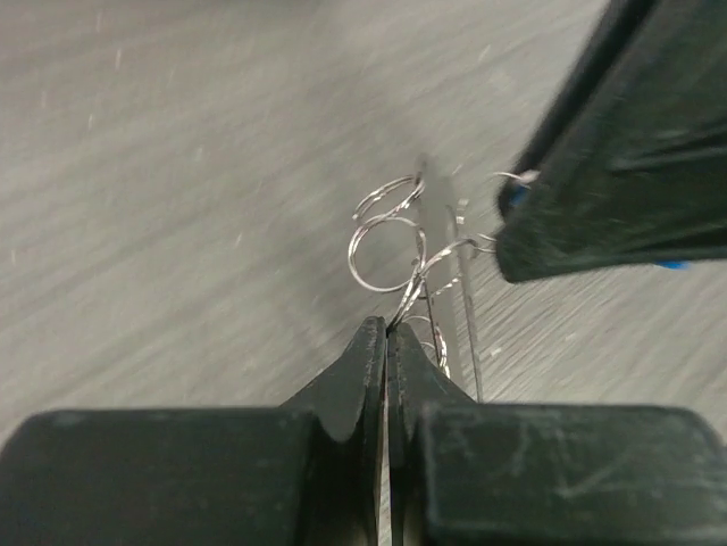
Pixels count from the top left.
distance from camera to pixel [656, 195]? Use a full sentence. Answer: Along the camera's viewing axis, pixel [656, 195] is 101mm out.
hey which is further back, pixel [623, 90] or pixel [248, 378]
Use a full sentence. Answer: Given pixel [623, 90] and pixel [248, 378], the farther one from the lens is pixel [248, 378].
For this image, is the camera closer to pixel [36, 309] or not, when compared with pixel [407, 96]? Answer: yes
